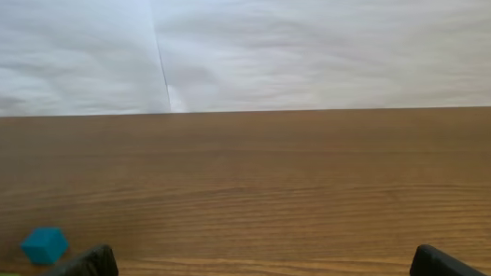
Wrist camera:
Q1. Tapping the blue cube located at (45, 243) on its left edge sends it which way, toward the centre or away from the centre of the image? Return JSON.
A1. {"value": "toward the centre"}

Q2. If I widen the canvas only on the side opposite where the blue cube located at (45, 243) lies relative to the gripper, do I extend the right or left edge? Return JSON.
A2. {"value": "right"}

